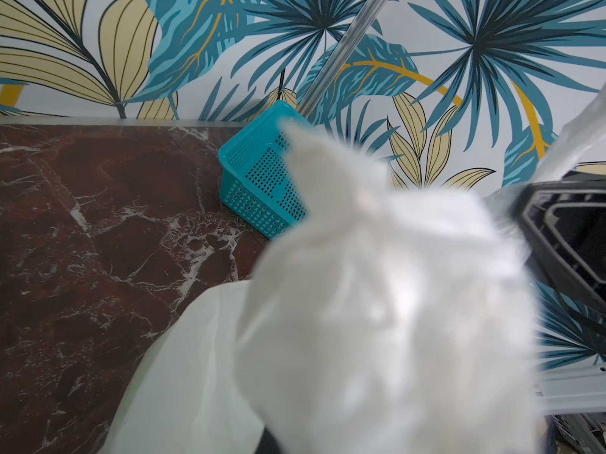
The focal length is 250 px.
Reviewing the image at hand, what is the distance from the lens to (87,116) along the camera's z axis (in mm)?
437

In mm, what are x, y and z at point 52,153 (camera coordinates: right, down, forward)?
(-365, -101, 360)

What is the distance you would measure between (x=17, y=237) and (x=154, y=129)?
28.3 cm

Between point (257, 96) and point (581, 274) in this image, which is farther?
point (257, 96)

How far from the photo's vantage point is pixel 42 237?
304mm

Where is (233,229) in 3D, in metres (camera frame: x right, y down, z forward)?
(-0.134, 0.005, 0.489)

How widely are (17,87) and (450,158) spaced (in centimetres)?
84.7

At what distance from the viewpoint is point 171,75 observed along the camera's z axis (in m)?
0.485

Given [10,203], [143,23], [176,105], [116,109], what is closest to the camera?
[10,203]

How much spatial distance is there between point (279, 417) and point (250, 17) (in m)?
0.621

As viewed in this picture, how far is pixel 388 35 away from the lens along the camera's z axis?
67.8 centimetres

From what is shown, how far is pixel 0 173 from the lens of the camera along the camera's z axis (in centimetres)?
31.0

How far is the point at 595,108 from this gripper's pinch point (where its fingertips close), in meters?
0.200

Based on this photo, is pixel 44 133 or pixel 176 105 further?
pixel 176 105

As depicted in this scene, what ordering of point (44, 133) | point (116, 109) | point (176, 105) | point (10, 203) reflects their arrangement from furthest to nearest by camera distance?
point (176, 105), point (116, 109), point (44, 133), point (10, 203)

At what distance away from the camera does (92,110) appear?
0.438 m

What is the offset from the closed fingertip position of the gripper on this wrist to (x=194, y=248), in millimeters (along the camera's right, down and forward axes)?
(-179, -17, 323)

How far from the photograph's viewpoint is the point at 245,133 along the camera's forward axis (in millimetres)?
487

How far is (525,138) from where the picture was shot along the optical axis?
57.7 centimetres

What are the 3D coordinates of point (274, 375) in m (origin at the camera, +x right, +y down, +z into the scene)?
(-0.008, 0.039, 0.071)

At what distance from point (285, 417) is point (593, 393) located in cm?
53.9

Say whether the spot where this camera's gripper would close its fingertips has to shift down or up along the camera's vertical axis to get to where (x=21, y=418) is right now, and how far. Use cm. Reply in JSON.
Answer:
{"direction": "down", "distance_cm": 11.7}

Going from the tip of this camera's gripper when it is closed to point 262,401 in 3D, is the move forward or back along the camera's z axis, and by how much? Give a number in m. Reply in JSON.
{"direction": "back", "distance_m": 0.027}

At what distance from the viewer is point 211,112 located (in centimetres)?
62.4

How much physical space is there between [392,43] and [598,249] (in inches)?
28.21

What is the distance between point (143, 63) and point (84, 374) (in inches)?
17.73
